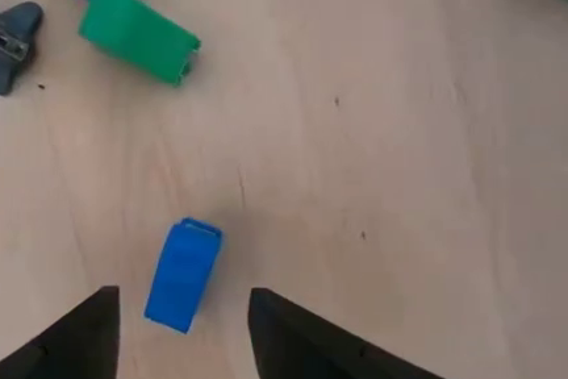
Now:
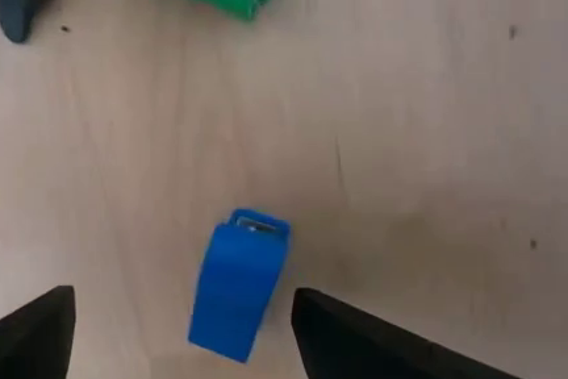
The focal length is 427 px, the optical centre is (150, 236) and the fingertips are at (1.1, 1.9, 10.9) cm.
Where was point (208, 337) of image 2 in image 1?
[160, 313]
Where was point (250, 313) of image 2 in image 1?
[192, 294]
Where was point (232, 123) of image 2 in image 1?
[167, 158]
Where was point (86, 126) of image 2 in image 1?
[56, 160]
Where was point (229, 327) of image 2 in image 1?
[177, 304]
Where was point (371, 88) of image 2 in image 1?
[258, 134]
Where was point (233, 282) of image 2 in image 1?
[183, 270]
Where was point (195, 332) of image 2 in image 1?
[150, 309]
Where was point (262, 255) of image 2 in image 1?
[204, 249]
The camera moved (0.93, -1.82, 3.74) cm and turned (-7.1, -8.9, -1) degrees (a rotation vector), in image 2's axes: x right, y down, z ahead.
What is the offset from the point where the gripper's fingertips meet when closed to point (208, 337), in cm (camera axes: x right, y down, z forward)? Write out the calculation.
In image 1: (160, 313)
Lens distortion: small
With the camera's turn undone = (160, 313) rotated by (7.1, 8.9, 1) degrees = (226, 261)
Disparity in y = 261 − 337 = -76 px
Pixels from centre = 261 − 236 = 25 px
Depth = (focal length × move down − pixels from centre × move ahead) / disparity = (427 × (-1.82) − 25 × 3.74) / (-76) = (-777.14 − 93.5) / (-76) = -870.64 / (-76) = 11.5 cm
Right of the camera = (x − centre x) × depth / focal length = (208 − 150) × 11.5 / 427 = 1.6 cm
Down from the camera = (y − centre y) × depth / focal length = (337 − 236) × 11.5 / 427 = 2.7 cm
Offset = (right, down, depth) − fingertips = (1.6, 2.7, 11.5) − (1.1, 1.9, 10.9) = (0.5, 0.8, 0.6) cm
Between the fingers? yes
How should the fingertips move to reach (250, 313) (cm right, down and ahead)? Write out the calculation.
In image 1: (192, 294)
Lens distortion: small
With the camera's turn undone = (192, 294) rotated by (7.1, 8.9, 1) degrees = (259, 243)
Disparity in y = 243 − 313 = -70 px
Pixels from centre = 243 − 236 = 7 px
Depth = (focal length × move down − pixels from centre × move ahead) / disparity = (427 × (-1.82) − 7 × 3.74) / (-70) = (-777.14 − 26.18) / (-70) = -803.32 / (-70) = 11.5 cm
Right of the camera = (x − centre x) × depth / focal length = (250 − 150) × 11.5 / 427 = 2.7 cm
Down from the camera = (y − centre y) × depth / focal length = (313 − 236) × 11.5 / 427 = 2.1 cm
Offset = (right, down, depth) − fingertips = (2.7, 2.1, 11.5) − (1.1, 1.9, 10.9) = (1.6, 0.2, 0.6) cm
Between the fingers? yes
